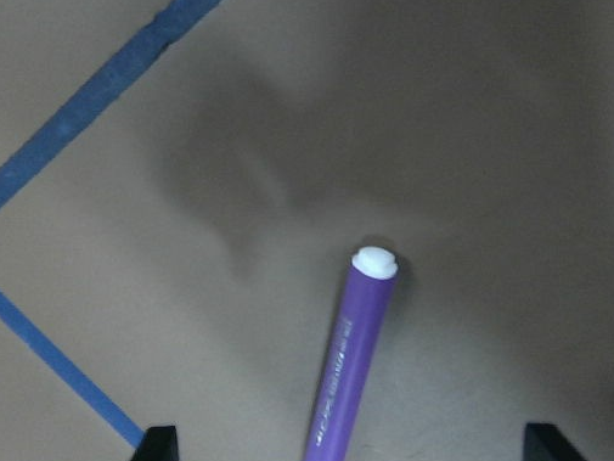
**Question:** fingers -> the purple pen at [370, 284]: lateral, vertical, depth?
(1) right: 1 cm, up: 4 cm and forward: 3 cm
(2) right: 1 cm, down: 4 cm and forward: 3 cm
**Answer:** 1

